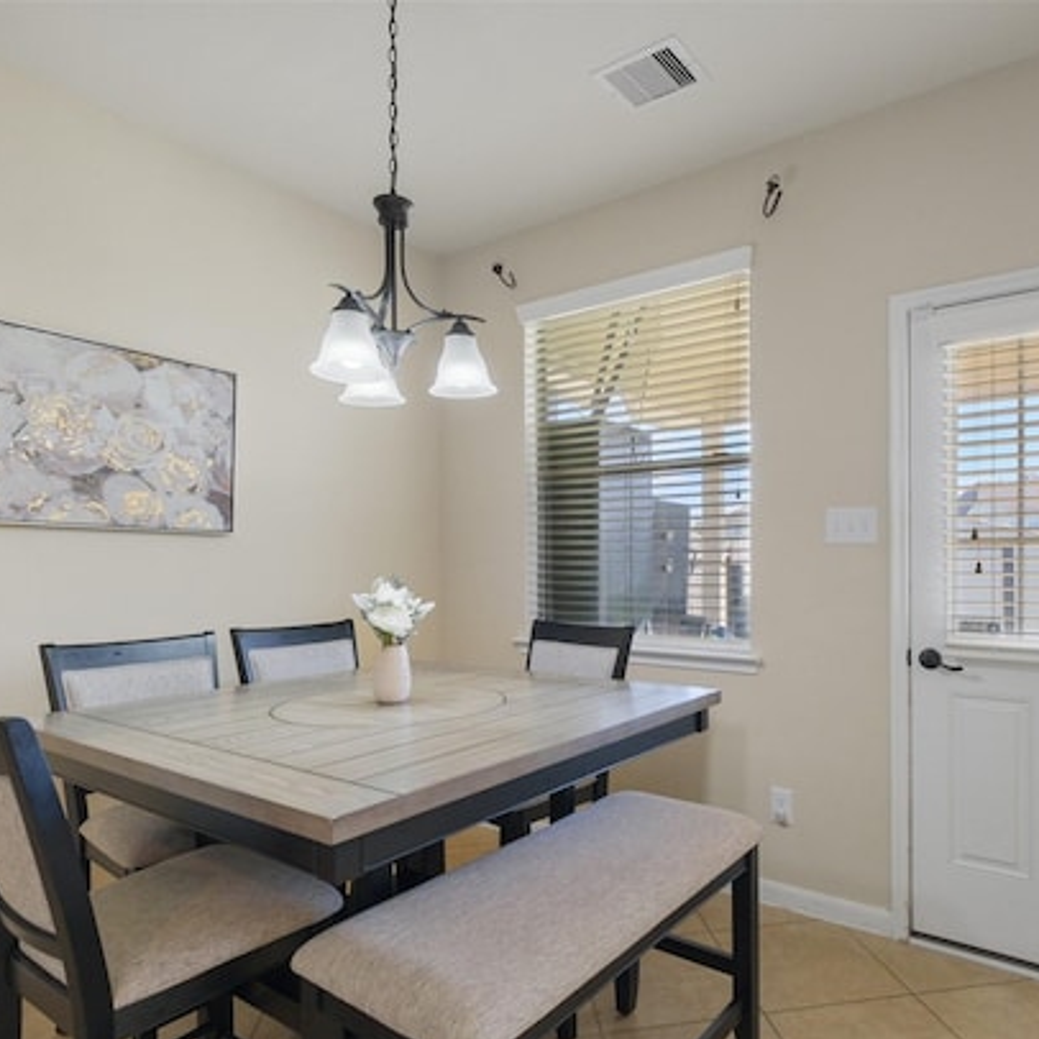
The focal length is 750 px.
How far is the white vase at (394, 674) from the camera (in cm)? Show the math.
Edge pixels: (391, 644), (391, 705)
Actual size: about 15.8 cm
Size in the image = 705 - 644 = 61 px
Distance from the camera = focal length * actual size / size in the image = 750 * 15.8 / 61 = 194.3 cm
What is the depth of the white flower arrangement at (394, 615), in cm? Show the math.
Edge pixels: (354, 593), (405, 644)
Actual size: about 18.9 cm
Size in the image = sqrt((405 - 354)^2 + (644 - 593)^2) = 72 px
Distance from the camera = focal length * actual size / size in the image = 750 * 18.9 / 72 = 196.9 cm
